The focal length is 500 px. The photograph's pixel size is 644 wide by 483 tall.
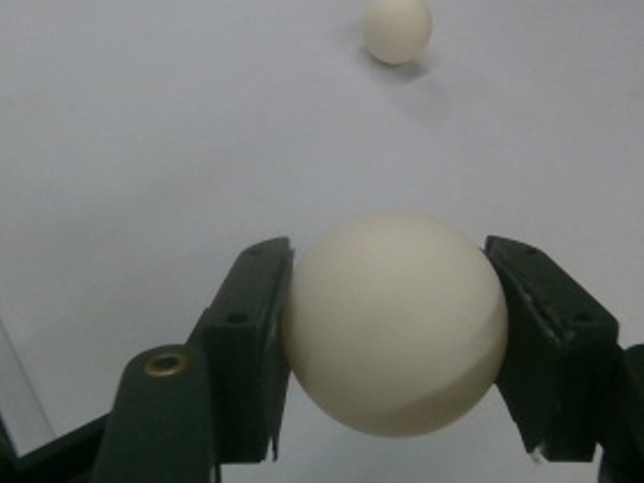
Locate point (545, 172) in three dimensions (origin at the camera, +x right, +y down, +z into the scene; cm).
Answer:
(12.0, -3.7, 26.3)

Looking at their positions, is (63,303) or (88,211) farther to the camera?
(88,211)

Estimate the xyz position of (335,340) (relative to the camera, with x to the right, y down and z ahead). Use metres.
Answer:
(0.002, 0.014, 0.071)

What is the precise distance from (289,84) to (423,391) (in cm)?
22.9

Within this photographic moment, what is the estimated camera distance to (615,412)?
5.9 centimetres

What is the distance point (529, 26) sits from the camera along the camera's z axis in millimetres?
348

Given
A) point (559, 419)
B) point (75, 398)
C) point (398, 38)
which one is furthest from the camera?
point (398, 38)

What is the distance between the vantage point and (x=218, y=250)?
0.203 m

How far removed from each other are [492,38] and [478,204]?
15.3cm

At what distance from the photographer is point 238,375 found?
0.248ft

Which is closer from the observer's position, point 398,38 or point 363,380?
point 363,380

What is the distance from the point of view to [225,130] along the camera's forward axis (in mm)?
243

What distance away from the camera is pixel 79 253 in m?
0.193

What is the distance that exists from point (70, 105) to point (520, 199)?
0.222 m

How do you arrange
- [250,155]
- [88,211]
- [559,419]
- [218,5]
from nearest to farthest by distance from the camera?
[559,419] → [88,211] → [250,155] → [218,5]

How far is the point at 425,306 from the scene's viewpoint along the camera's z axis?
6.8cm

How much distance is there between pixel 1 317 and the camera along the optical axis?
17.4 cm

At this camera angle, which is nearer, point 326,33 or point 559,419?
point 559,419

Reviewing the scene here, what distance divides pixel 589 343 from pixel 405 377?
0.024 meters

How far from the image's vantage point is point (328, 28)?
30.6 centimetres

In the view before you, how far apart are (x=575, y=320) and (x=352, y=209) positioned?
0.549ft

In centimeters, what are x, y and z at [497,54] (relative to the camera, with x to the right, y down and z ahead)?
(11.4, -12.2, 32.1)

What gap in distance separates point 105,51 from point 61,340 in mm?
160
